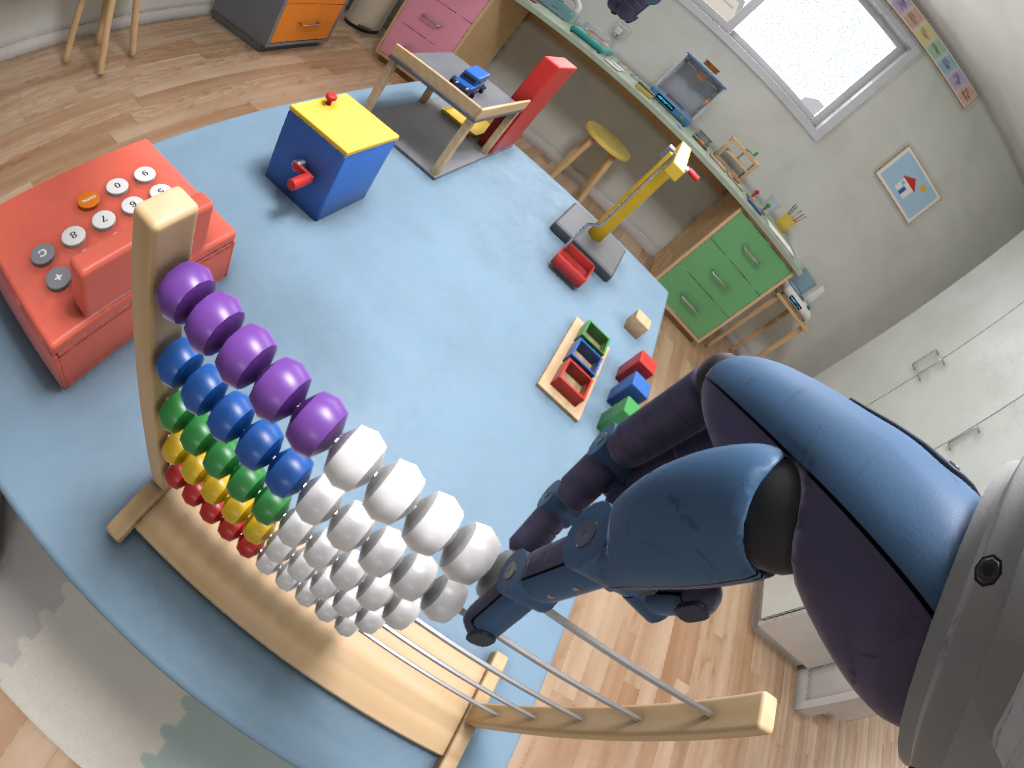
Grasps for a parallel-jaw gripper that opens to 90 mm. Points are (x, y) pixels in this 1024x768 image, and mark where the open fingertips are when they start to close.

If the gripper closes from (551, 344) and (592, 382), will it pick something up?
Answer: Yes

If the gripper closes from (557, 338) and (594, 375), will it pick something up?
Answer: Yes

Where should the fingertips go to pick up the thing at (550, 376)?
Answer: [[548, 357], [591, 397]]

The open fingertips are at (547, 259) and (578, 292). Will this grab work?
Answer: Yes

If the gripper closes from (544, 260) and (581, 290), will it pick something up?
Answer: Yes

